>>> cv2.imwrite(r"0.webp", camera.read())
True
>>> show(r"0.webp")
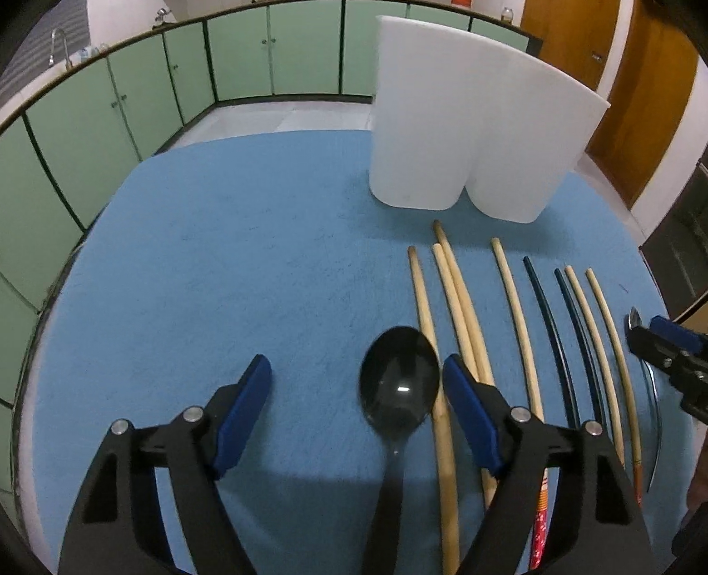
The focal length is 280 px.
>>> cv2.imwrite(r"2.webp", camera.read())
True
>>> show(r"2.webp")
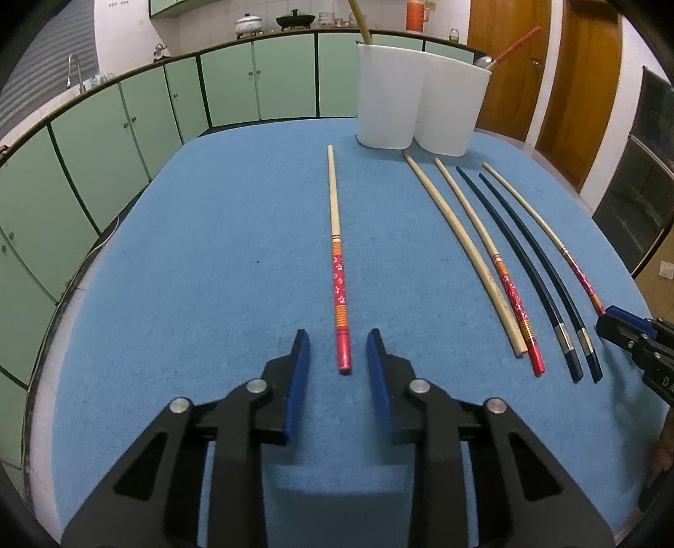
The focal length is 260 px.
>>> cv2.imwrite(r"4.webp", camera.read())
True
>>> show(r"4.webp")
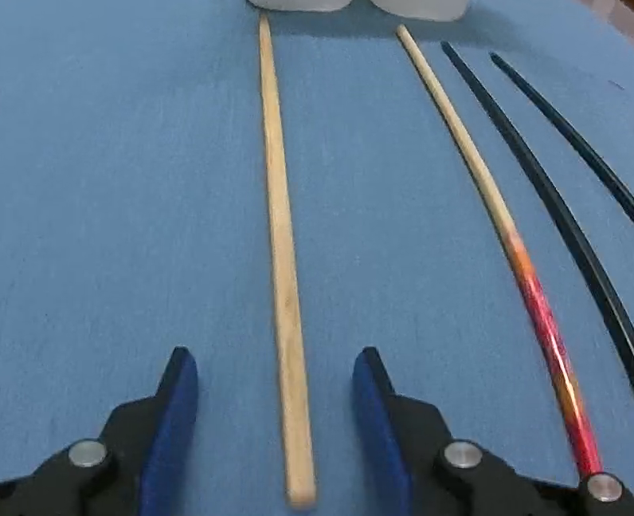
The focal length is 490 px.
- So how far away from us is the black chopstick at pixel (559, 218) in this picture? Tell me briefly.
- From the lens, the black chopstick at pixel (559, 218) is about 0.169 m away.
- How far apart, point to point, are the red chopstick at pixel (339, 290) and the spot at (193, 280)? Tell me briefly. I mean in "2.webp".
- Going straight from the red chopstick at pixel (339, 290) to the spot at (193, 280) covers 0.094 m.
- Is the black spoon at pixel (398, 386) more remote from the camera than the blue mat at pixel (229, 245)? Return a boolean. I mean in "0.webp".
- False
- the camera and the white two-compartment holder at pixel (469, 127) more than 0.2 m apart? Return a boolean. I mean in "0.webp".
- False
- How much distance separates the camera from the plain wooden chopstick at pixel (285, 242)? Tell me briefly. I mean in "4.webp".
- The plain wooden chopstick at pixel (285, 242) sits 0.148 m from the camera.
